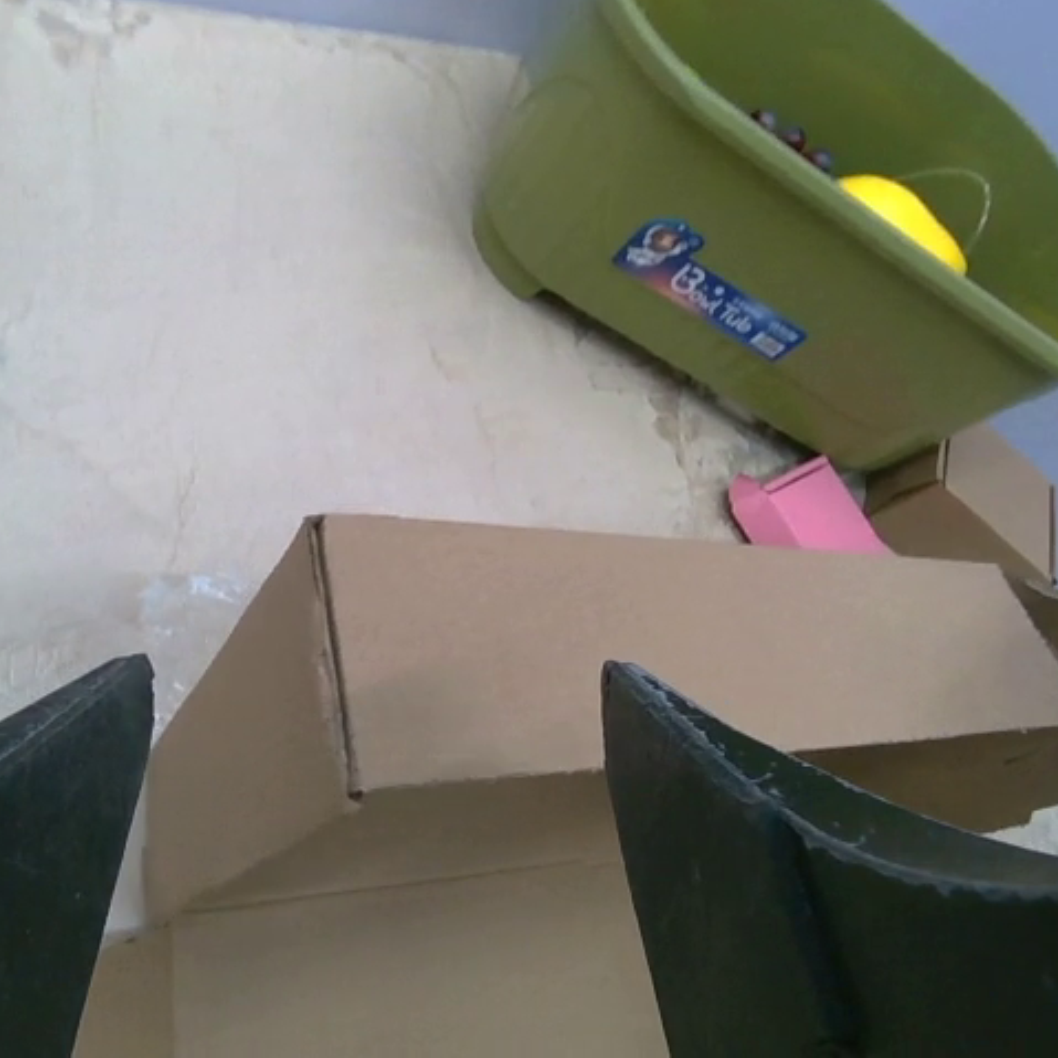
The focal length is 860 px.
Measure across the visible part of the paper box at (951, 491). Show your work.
Real size ≈ 13.2 cm
Edges: (874, 477), (1054, 511)
Size in the image = √((1054 - 874)² + (511 - 477)²) = 183 px
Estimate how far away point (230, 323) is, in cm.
42.1
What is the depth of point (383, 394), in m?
0.446
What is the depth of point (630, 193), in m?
0.439
